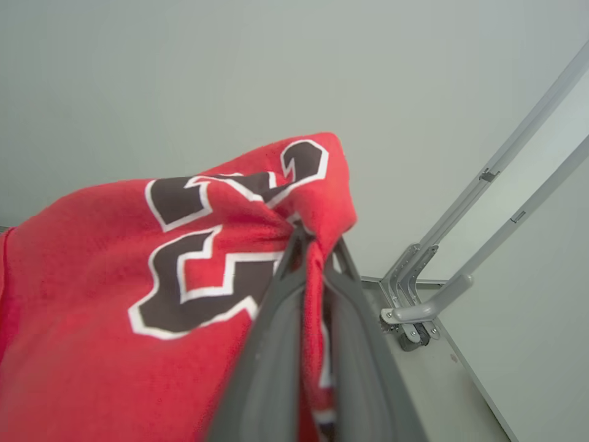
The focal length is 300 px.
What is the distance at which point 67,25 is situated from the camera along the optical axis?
42.2 cm

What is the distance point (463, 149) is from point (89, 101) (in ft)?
2.29

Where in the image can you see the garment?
(113, 294)

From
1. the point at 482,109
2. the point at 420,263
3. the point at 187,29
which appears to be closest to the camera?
the point at 187,29

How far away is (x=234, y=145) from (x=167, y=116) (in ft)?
0.37

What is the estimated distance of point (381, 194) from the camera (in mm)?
679

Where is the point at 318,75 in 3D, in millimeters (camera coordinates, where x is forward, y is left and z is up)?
(507, -40, 241)

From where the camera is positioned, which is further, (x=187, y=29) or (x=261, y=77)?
(x=261, y=77)

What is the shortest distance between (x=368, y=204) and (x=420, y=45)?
0.32 metres

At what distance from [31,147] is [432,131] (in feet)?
2.34

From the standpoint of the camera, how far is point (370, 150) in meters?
0.60

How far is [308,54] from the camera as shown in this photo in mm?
486

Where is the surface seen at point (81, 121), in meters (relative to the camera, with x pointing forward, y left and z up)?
(0.497, 0.330, 0.154)

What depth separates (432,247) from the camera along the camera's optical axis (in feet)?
2.56

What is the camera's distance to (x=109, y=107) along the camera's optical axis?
491 mm

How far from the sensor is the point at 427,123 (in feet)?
1.93

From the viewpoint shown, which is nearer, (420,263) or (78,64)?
(78,64)

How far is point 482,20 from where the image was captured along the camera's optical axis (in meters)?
0.48
